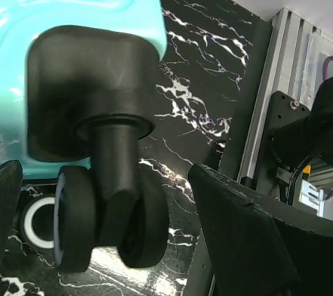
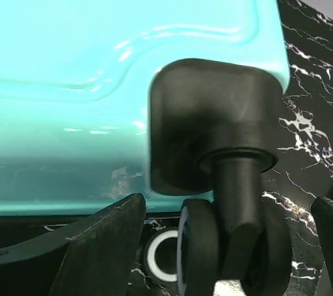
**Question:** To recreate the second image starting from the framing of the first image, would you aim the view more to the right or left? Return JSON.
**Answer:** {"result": "left"}

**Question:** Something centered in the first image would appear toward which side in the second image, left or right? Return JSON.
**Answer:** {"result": "right"}

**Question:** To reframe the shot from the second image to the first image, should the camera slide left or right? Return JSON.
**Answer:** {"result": "right"}

